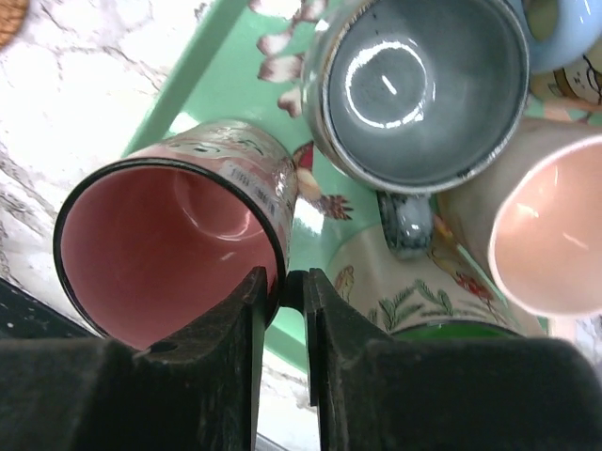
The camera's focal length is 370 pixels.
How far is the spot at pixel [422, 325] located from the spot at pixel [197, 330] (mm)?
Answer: 104 millimetres
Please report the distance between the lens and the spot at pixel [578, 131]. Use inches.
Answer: 6.1 inches
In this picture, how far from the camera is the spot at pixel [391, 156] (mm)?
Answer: 207 millimetres
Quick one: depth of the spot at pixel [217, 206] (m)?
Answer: 0.220 metres
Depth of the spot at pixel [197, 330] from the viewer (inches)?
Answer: 3.3 inches
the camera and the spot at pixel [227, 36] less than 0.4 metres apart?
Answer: yes
